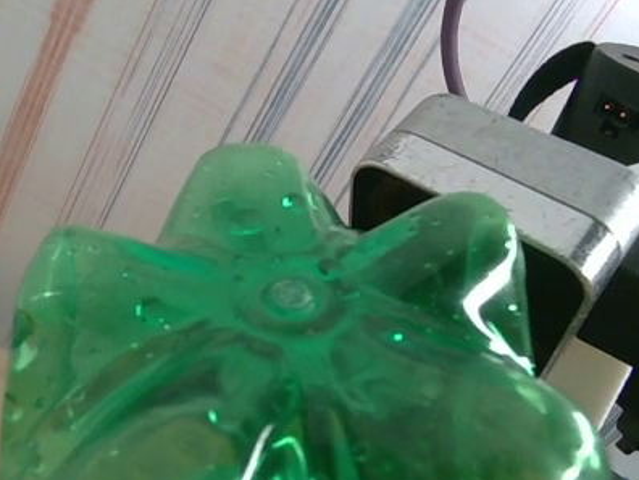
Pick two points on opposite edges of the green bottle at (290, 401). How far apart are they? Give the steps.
True span ≈ 5.4 cm
Endpoints: (5, 401), (567, 401)
Span in the image = 567 - 5 = 562 px
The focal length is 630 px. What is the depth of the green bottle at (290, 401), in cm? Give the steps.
Depth = focal length * true span / span in the image = 630 * 5.4 / 562 = 6.1 cm
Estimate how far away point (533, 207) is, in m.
0.094
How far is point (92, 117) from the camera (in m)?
0.661
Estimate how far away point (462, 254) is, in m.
0.069
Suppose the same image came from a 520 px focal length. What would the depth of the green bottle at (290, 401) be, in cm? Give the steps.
Depth = focal length * true span / span in the image = 520 * 5.4 / 562 = 5.0 cm
